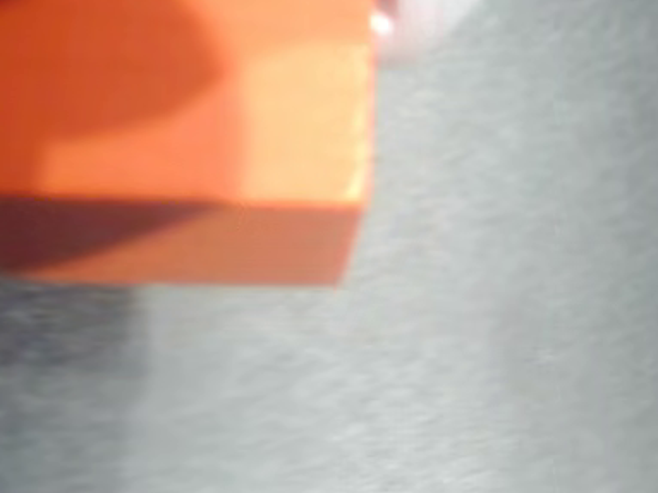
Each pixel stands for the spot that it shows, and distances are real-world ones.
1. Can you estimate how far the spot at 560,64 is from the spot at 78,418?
3.5 in
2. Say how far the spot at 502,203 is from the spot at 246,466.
2.1 in
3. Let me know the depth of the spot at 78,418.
6.1 in
